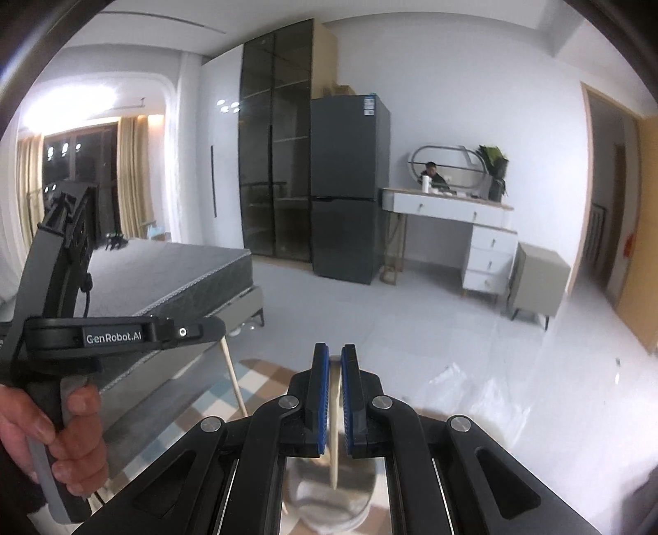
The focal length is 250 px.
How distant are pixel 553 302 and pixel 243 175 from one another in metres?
2.675

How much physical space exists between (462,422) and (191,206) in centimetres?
295.5

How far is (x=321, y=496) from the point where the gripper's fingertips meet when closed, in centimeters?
27.3

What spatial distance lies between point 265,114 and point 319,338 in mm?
1855

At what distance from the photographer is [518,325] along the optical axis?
1.373 metres

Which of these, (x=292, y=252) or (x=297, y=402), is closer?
(x=297, y=402)

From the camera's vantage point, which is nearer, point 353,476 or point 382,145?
point 353,476

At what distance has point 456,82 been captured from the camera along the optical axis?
139.3 cm

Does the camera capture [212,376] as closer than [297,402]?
No

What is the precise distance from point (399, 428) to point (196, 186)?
9.783 feet

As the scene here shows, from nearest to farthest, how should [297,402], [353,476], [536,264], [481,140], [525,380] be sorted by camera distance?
[297,402] → [353,476] → [525,380] → [536,264] → [481,140]

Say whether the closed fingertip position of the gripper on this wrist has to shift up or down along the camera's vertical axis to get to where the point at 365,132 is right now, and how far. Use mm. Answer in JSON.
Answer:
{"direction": "up", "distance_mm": 1049}

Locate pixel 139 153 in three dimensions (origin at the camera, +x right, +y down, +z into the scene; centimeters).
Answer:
(-324.2, -219.2, 281.7)

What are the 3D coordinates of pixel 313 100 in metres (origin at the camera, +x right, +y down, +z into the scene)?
(-0.153, -1.322, 1.457)

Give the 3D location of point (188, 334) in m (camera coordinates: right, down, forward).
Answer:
(-0.099, 0.032, 0.148)

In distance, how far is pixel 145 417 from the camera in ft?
2.378

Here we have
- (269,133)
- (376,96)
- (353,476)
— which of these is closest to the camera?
(353,476)

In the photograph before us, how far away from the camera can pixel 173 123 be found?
6.192 ft

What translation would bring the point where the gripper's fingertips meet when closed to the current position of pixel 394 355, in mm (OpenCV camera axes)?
(290, 307, 1076)

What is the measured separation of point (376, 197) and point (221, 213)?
64.12 inches

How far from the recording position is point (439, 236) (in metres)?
2.061

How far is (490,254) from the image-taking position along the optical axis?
1.502m

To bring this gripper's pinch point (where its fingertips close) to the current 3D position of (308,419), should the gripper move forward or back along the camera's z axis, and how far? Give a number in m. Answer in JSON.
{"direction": "back", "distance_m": 0.056}

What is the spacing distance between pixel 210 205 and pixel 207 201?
0.211 ft

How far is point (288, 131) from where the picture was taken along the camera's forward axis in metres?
1.736

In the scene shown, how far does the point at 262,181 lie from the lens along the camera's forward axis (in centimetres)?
201.8

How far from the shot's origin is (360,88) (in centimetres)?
173.0
